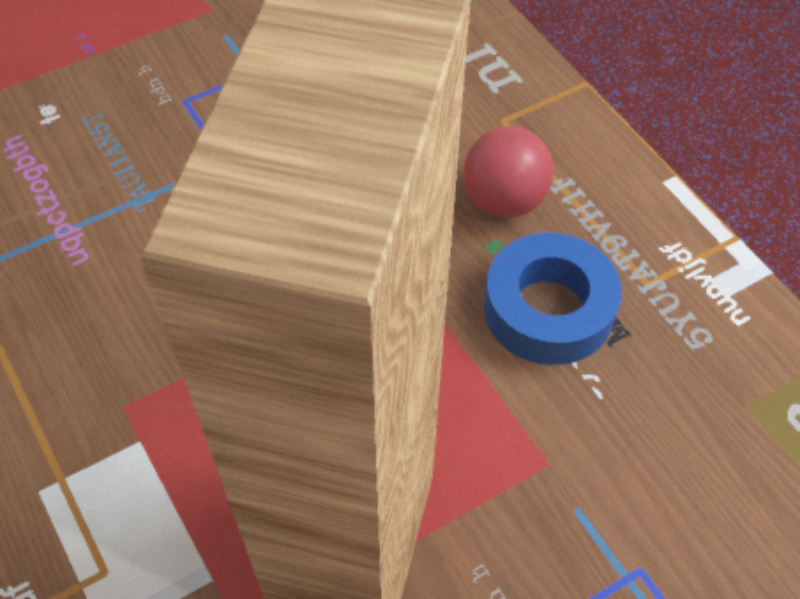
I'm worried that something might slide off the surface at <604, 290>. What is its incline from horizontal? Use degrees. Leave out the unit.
0

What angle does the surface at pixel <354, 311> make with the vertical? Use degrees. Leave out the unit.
1

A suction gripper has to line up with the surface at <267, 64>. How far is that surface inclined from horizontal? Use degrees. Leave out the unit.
0

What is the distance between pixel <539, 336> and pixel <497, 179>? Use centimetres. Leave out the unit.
8

